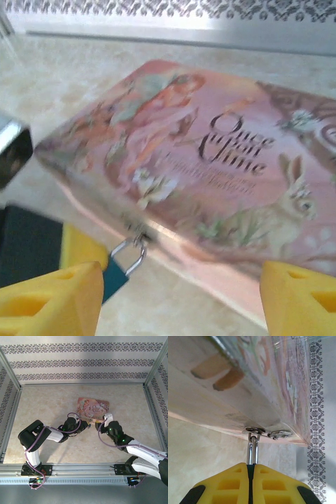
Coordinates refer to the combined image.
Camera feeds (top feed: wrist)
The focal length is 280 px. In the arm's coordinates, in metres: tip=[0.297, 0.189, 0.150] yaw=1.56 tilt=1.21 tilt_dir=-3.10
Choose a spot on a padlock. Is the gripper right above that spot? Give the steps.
Padlock: at (116, 278)
Going straight down, the gripper lands at: (195, 323)
Gap right in the picture ~ -0.054 m
Gap up in the picture ~ 0.036 m
Picture right, in the arm's axes = (cos(yaw), sin(yaw)) = (cos(1.56), sin(1.56)) = (0.011, 1.000)
Picture up, in the arm's axes = (-sin(yaw), cos(yaw)) = (-1.000, 0.011)
Move = gap right * picture right + gap up * picture up = -0.054 * (0.011, 1.000) + 0.036 * (-1.000, 0.011) = (-0.037, -0.054) m
Goal = tip + move = (0.297, 0.189) + (-0.037, -0.054) = (0.260, 0.135) m
Length of the move = sqrt((-0.037)**2 + (-0.054)**2) = 0.065 m
Lined up (within 0.02 m)? 0.065 >= 0.02, so no
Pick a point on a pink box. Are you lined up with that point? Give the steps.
Pink box: at (250, 168)
Going straight down, the gripper lands at: (195, 323)
Gap right in the picture ~ 0.043 m
Gap up in the picture ~ 0.098 m
Picture right, in the arm's axes = (cos(yaw), sin(yaw)) = (cos(1.56), sin(1.56)) = (0.011, 1.000)
Picture up, in the arm's axes = (-sin(yaw), cos(yaw)) = (-1.000, 0.011)
Move = gap right * picture right + gap up * picture up = 0.043 * (0.011, 1.000) + 0.098 * (-1.000, 0.011) = (-0.098, 0.044) m
Goal = tip + move = (0.297, 0.189) + (-0.098, 0.044) = (0.199, 0.233) m
Length of the move = sqrt((-0.098)**2 + 0.044**2) = 0.107 m
Lined up (within 0.02 m)? 0.107 >= 0.02, so no
